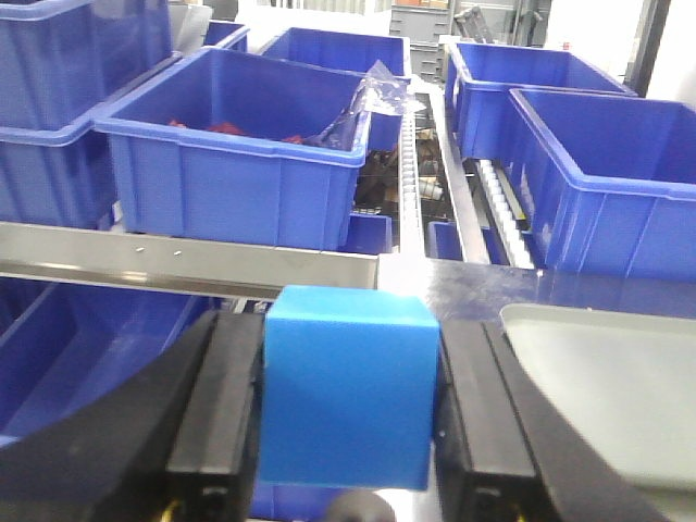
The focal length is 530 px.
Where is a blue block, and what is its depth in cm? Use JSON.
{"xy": [351, 353], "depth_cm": 10.0}
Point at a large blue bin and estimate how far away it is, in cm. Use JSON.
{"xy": [603, 165], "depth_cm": 99.3}
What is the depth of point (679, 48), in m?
1.111
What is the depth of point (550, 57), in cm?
133.2
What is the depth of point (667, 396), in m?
0.498
